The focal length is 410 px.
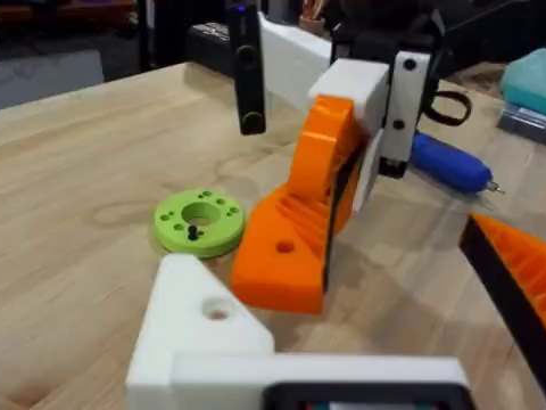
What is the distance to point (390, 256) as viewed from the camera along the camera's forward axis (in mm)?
425

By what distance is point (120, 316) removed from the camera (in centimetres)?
32.7

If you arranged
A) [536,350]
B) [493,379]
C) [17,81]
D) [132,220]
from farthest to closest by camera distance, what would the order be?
[17,81], [132,220], [493,379], [536,350]

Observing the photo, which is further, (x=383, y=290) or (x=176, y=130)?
(x=176, y=130)

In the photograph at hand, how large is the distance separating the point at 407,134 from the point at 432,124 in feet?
1.603

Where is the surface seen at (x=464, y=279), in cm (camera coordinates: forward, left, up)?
(41.4, -19.2, -7.4)

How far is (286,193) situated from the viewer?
0.201m

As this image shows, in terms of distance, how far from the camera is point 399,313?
0.368 m

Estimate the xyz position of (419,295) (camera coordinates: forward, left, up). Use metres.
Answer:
(0.389, -0.137, -0.085)

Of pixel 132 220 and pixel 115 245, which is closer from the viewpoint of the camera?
pixel 115 245

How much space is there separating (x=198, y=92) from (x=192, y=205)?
12.65 inches

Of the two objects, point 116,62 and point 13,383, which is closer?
point 13,383

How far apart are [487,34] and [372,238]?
0.217 metres

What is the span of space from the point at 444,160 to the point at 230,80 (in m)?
0.399

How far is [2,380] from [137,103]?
44.0 cm

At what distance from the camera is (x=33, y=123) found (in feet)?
1.769

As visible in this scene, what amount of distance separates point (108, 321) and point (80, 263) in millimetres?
71

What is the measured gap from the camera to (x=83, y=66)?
4.805 ft

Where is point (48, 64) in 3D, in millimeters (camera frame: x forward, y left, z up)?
(1392, 753, 471)

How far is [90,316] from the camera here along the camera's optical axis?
32.3 centimetres

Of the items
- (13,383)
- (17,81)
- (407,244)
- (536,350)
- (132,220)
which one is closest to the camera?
(536,350)

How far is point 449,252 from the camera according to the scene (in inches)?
17.51

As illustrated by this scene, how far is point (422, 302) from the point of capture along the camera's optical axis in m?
0.381
